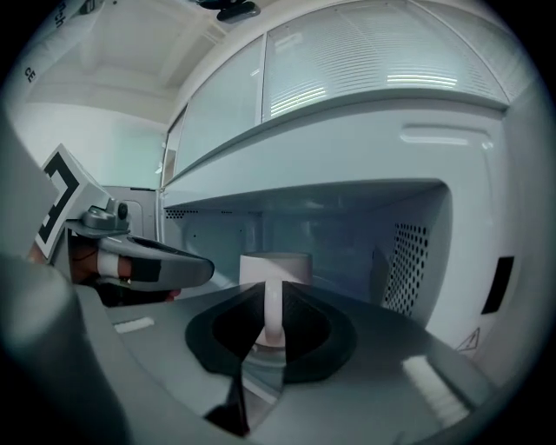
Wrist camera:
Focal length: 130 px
- Estimate the distance from the camera to the spot at (x=207, y=128).
- The spot at (x=207, y=128) is at a depth of 77.4 centimetres.
- Estimate the distance from the camera to the spot at (x=251, y=112).
- The spot at (x=251, y=112) is at a depth of 52.3 centimetres.
- Estimate the distance from the camera to the white cup at (x=274, y=268).
- The white cup at (x=274, y=268) is at a depth of 10.7 centimetres.
- Estimate the distance from the camera to the spot at (x=159, y=264).
- The spot at (x=159, y=264) is at a depth of 7.8 centimetres.
- Estimate the distance from the camera to the spot at (x=292, y=268).
- The spot at (x=292, y=268) is at a depth of 10.8 centimetres.
- Estimate the distance from the camera to the spot at (x=231, y=246).
- The spot at (x=231, y=246) is at a depth of 31.6 centimetres.
- Need to know if the spot at (x=228, y=304) is further from the camera than the spot at (x=181, y=156). Yes or no?
- No
